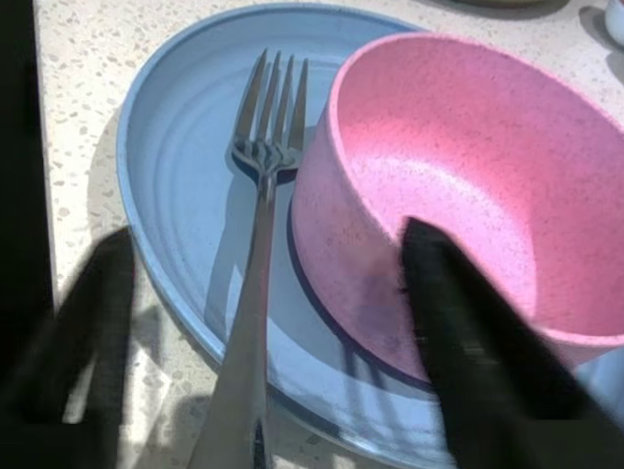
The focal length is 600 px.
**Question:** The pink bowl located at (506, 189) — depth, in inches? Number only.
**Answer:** 10.2

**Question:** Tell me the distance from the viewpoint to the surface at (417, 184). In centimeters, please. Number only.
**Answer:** 25.6

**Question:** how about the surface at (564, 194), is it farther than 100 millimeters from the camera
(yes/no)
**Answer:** Yes

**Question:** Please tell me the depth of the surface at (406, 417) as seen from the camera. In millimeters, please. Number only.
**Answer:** 184

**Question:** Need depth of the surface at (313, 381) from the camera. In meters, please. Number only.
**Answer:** 0.179

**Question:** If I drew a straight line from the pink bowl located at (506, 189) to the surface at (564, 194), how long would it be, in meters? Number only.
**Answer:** 0.023

